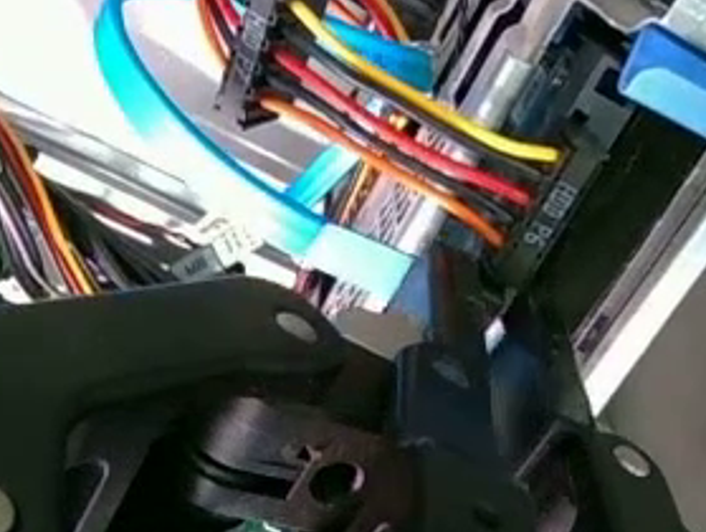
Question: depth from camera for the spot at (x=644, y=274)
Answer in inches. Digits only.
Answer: 6.4

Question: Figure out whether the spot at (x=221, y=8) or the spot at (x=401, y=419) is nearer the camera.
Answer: spot at (x=401, y=419)

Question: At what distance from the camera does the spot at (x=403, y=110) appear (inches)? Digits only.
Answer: 5.8

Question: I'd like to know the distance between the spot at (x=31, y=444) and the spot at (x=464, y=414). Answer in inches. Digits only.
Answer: 1.9

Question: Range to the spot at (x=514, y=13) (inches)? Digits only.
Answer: 7.4

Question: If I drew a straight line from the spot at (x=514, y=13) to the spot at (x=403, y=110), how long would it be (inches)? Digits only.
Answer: 2.0

